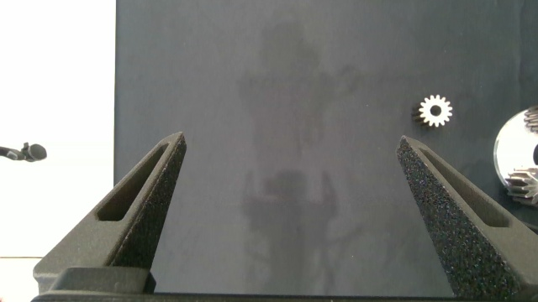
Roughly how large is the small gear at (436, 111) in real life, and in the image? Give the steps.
Physical size: about 4.1 cm
Opposite edges: (420, 103), (449, 118)
Size in the image = sqrt((449 - 420)^2 + (118 - 103)^2) = 33 px
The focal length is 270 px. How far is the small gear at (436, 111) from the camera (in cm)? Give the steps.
Depth = focal length * physical size / size in the image = 270 * 4.1 / 33 = 33.5 cm
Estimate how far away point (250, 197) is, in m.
0.404
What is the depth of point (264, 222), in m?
0.400
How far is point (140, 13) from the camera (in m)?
0.431
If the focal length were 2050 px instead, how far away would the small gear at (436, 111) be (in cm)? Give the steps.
Depth = focal length * physical size / size in the image = 2050 * 4.1 / 33 = 254.7 cm
